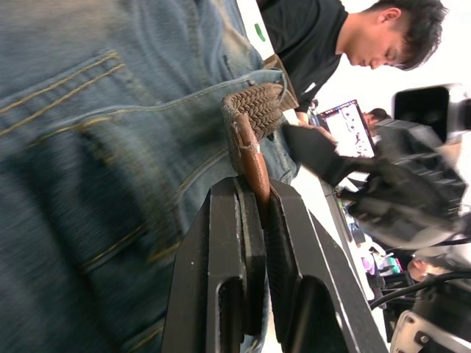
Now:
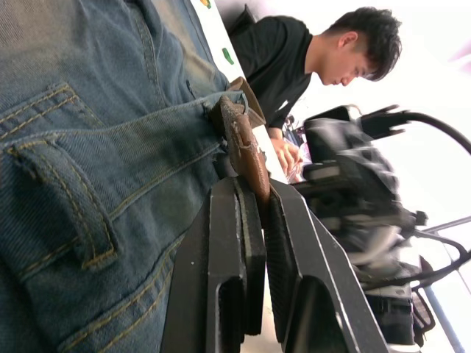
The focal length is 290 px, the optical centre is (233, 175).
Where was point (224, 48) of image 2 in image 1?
[256, 24]
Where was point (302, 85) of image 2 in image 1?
[331, 67]
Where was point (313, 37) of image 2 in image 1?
[349, 15]
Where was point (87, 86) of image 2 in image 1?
[134, 54]
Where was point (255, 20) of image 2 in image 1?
out of view
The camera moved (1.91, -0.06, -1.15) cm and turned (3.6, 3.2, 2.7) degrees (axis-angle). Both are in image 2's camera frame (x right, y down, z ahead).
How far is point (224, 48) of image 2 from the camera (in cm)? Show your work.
Match in image 1: (256, 24)
Lens distortion: small
Without the rotation = (256, 24) rotated by (-3.6, -3.2, -2.7) degrees = (233, 46)
Disparity in x = 233 - 224 = 9 px, too small to triangulate
Estimated depth ~ 68.9 cm
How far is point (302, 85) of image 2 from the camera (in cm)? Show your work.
Match in image 1: (331, 67)
Lens distortion: small
Without the rotation = (331, 67) rotated by (-3.6, -3.2, -2.7) degrees = (307, 85)
Disparity in x = 307 - 302 = 5 px, too small to triangulate
Estimated depth ~ 102.2 cm
